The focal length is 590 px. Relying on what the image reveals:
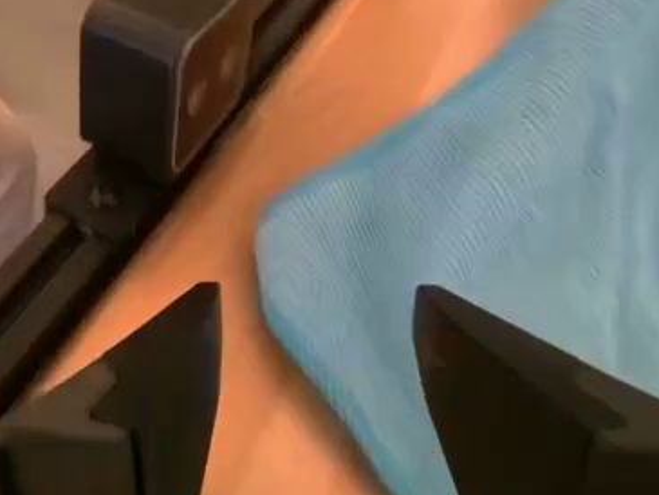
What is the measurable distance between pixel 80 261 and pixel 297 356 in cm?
6.3

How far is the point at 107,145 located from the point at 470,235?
10.9cm

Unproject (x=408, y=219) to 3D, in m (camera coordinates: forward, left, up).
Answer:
(0.179, -0.023, 0.009)

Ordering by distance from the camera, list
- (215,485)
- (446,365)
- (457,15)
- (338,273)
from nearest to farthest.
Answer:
1. (446,365)
2. (215,485)
3. (338,273)
4. (457,15)

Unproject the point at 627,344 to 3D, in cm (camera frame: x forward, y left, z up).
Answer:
(19.7, -9.3, -3.0)

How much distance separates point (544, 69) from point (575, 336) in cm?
8.9

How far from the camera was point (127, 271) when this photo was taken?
158 millimetres

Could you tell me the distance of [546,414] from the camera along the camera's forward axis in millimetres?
69

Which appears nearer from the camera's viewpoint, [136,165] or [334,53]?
[136,165]

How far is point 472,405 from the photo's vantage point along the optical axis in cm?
8.6

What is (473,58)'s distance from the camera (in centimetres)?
27.3

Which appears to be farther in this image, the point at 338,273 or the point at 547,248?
the point at 547,248

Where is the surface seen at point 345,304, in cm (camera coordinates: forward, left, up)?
(16.5, -0.4, -1.6)

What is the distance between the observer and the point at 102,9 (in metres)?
0.126

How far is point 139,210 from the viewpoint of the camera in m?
0.160

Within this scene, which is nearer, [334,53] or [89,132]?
[89,132]

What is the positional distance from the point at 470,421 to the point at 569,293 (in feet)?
0.402

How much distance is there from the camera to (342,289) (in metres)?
0.166

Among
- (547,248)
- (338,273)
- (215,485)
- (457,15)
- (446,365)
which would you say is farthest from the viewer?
(457,15)

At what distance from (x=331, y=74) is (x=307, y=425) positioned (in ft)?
0.466

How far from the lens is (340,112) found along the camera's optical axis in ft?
0.733

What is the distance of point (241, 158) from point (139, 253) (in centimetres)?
5.1

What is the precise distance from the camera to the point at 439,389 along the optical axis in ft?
0.313
